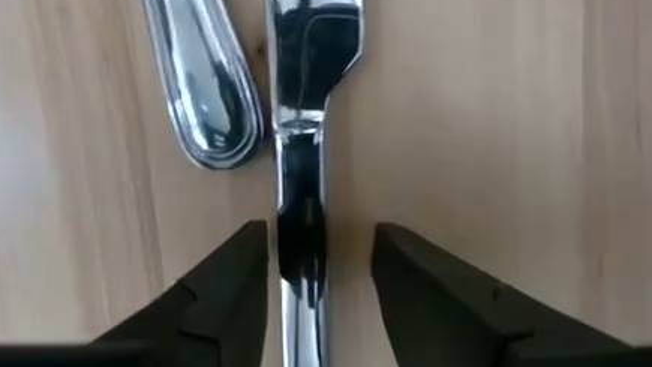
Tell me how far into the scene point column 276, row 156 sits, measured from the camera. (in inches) From the viewpoint of this photo, point column 276, row 156 is 3.6in away.
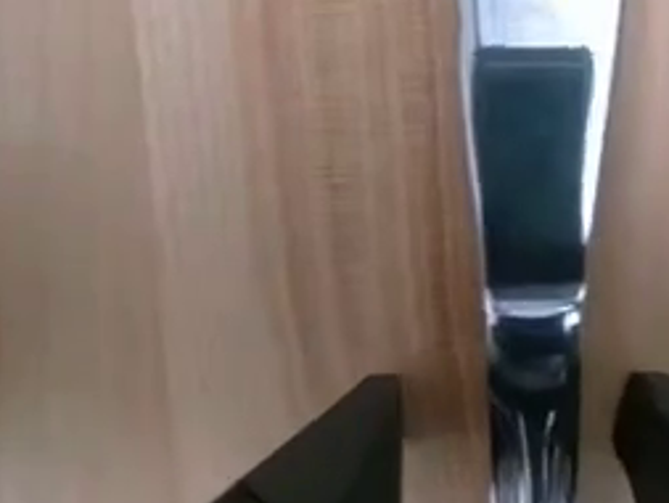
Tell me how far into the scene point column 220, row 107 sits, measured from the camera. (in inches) From the viewpoint of this photo, point column 220, row 107 is 3.8in away.
